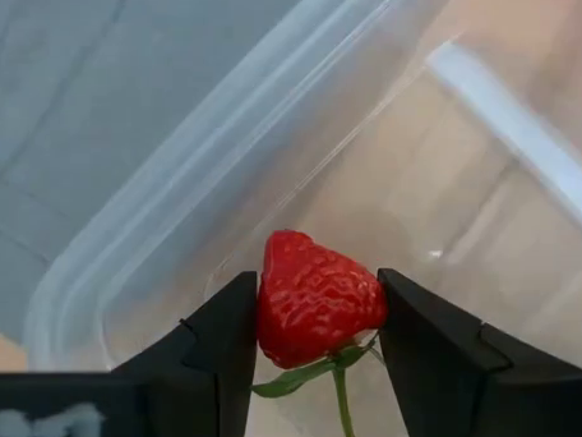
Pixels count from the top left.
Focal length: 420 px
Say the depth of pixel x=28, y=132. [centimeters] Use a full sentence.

The distance between the lens and pixel x=28, y=132 is 13.1 centimeters.

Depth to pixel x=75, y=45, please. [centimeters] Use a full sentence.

The distance between the lens and pixel x=75, y=45 is 13.2 centimeters.

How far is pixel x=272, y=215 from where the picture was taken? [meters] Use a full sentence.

The z-distance from the camera to pixel x=272, y=215 is 0.137 meters.

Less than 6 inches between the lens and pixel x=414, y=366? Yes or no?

yes

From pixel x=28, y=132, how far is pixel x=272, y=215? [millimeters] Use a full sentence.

The 3D distance between pixel x=28, y=132 and pixel x=272, y=215 comes to 84 millimeters.

